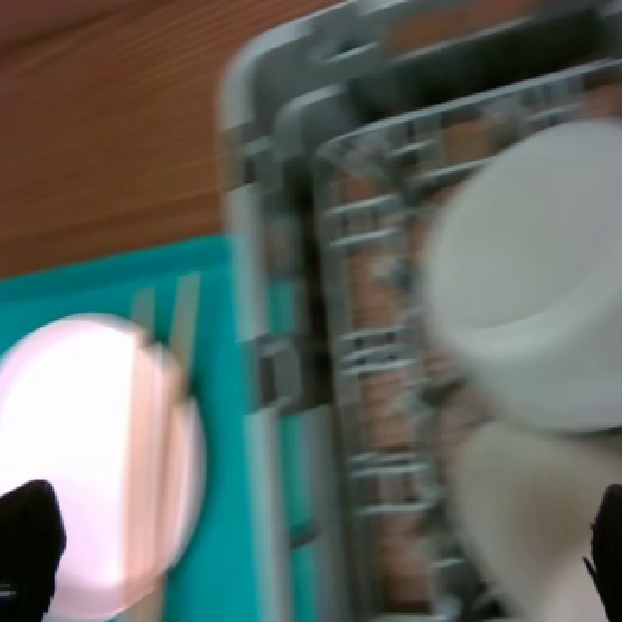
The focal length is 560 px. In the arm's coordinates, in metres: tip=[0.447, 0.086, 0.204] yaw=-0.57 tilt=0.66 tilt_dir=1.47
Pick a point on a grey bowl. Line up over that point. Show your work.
Grey bowl: pixel (581, 275)
Where the gripper would land: (458, 433)
Gap right in the image ≈ 0.050 m
Gap up in the image ≈ 0.055 m
Image right, in the arm's axes = (cos(yaw), sin(yaw)) = (cos(-0.57), sin(-0.57)) = (0.842, -0.540)
Image up, in the arm's axes = (-sin(yaw), cos(yaw)) = (0.540, 0.842)
Move = gap right × image right + gap up × image up = 0.050 × (0.842, -0.540) + 0.055 × (0.540, 0.842) = (0.072, 0.019) m
New position = tip + move = (0.447, 0.086) + (0.072, 0.019) = (0.519, 0.105) m
Distance to move = √(0.072² + 0.019²) = 0.074 m
Lined up before moving (within 0.02 m)? 0.074 ≥ 0.02, so no
